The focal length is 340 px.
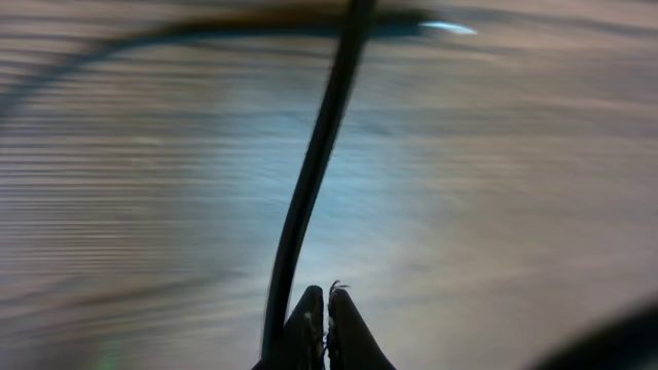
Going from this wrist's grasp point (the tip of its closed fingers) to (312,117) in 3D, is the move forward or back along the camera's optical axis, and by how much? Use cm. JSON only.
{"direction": "forward", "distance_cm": 3.0}

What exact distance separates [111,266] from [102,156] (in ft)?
0.23

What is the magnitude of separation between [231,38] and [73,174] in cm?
9.0

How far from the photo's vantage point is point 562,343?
0.773 ft

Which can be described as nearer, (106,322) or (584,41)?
(584,41)

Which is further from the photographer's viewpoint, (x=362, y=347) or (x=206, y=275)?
(x=206, y=275)

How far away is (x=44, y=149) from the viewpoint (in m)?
0.13

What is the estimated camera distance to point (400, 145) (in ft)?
0.44

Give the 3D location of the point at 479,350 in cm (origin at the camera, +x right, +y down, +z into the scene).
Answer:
(10.7, 11.8, 23.7)

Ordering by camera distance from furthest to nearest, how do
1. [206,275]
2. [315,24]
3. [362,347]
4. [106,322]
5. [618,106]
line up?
[106,322] → [206,275] → [618,106] → [315,24] → [362,347]

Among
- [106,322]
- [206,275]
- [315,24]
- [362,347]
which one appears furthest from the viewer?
[106,322]

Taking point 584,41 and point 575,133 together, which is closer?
point 584,41

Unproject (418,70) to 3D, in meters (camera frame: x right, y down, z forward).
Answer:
(0.031, -0.040, 0.115)

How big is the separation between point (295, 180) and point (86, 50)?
0.08 metres

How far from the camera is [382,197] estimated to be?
14.9 cm

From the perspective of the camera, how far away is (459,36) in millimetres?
109

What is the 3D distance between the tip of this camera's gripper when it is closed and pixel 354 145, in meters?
0.06

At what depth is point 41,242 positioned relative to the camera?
0.16m

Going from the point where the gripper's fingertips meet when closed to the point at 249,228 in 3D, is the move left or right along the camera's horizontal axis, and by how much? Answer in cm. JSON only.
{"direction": "left", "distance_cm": 3.7}

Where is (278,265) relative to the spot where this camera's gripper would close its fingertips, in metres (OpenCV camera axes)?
(-0.026, 0.008, 0.079)

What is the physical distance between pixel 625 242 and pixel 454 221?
0.314 ft

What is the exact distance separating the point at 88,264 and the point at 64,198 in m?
0.04

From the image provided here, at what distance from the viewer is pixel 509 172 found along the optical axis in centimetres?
14.3

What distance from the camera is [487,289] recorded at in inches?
7.60

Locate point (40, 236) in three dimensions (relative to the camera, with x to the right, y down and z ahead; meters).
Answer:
(-0.137, 0.024, 0.156)

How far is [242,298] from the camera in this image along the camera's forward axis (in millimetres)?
190

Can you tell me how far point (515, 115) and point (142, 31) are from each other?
134 mm
